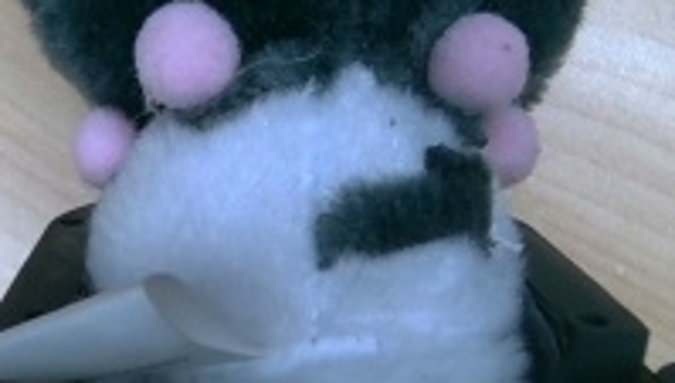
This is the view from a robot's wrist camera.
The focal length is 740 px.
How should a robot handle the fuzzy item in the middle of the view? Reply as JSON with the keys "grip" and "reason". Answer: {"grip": "gentle", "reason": "it looks soft and could be squashed or have its fibres pulled"}
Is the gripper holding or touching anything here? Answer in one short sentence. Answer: A pale, finger-like piece at the lower left seems to be touching the white fur, but a firm grip can't be confirmed.
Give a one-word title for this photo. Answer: Fluffy
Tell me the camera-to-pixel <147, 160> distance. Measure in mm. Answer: Around 62 millimetres.
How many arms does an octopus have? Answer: Eight arms
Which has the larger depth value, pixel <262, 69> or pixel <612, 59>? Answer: Pixel <612, 59> is the farther one.
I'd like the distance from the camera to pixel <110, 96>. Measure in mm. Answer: It's about 71 millimetres away.
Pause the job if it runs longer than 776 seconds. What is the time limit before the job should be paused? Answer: 776 seconds
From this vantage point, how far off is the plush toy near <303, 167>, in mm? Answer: Maybe 58 millimetres.
